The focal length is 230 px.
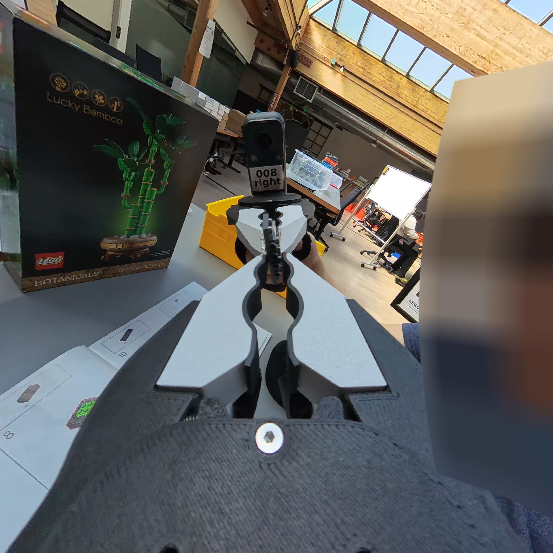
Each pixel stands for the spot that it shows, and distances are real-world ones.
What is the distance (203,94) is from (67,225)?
324.8 centimetres

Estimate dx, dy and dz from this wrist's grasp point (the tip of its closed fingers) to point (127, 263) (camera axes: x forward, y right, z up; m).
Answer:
(0.203, -0.228, 0.006)

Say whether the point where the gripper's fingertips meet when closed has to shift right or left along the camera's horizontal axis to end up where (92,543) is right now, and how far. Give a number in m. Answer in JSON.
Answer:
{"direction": "left", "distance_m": 0.029}

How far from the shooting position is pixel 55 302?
0.935 ft

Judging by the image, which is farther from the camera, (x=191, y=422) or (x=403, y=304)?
(x=403, y=304)

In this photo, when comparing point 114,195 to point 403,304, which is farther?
point 403,304

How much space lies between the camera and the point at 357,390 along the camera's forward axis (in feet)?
0.21

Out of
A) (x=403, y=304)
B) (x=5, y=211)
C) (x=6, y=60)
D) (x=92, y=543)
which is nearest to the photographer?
(x=92, y=543)

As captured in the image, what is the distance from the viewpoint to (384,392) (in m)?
0.06

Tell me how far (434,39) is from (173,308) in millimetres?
4675

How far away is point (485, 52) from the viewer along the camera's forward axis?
9.730 feet

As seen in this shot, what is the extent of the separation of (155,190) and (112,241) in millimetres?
90

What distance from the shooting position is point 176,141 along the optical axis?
0.933ft

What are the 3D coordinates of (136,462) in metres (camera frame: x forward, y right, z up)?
(0.047, -0.028, -0.037)

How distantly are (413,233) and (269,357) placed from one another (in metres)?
4.33

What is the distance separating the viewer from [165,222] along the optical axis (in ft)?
1.17

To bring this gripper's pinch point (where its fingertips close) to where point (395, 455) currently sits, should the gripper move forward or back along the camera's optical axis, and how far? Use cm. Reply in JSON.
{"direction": "back", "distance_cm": 10.5}

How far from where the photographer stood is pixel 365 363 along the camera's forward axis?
7.0cm

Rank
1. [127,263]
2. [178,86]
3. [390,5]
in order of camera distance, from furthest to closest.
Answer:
[390,5]
[178,86]
[127,263]

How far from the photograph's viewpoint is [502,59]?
2.96m

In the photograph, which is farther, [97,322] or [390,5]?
[390,5]

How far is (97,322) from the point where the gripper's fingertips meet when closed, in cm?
27.2

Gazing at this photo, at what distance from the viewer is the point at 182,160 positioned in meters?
0.31

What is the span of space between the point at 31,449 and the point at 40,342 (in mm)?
107

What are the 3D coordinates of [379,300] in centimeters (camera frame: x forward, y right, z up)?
(305.3, 135.9, -31.6)

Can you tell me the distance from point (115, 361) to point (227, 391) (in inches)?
10.49

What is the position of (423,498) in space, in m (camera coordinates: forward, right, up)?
(0.042, 0.027, -0.040)
